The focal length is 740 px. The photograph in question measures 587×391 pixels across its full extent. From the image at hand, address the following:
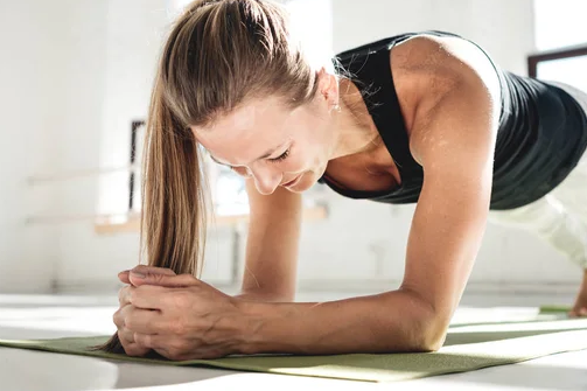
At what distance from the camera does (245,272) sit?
1378 mm

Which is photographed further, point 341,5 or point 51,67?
point 51,67

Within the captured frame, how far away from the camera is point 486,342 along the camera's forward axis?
1.33 m

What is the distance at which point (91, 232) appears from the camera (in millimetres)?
6091

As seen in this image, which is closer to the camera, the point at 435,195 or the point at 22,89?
the point at 435,195

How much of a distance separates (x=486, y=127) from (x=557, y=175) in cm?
68

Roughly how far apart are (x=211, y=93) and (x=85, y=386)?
401mm

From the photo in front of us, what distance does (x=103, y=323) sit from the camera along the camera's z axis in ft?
6.62

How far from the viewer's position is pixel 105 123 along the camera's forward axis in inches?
237

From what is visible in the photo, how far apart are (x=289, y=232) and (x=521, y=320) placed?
36.8 inches

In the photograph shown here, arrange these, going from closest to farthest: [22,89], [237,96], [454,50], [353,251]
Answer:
[237,96] < [454,50] < [353,251] < [22,89]

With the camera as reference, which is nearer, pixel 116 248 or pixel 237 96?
pixel 237 96

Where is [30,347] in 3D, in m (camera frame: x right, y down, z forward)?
(-0.45, 0.26, 1.27)

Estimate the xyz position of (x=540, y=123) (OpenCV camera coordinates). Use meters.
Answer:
(0.52, -0.15, 1.54)

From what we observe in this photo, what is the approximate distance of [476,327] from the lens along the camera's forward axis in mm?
1745

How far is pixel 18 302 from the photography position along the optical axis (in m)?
3.59

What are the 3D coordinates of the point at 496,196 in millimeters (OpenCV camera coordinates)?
(450, 3, 1635)

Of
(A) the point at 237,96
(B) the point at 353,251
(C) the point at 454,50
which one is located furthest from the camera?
(B) the point at 353,251

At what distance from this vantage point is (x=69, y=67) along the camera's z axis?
20.2 feet

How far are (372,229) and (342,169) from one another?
328 cm

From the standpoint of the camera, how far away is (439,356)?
1049mm

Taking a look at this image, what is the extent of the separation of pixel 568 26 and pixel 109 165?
3.63m

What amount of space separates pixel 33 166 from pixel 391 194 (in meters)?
5.09
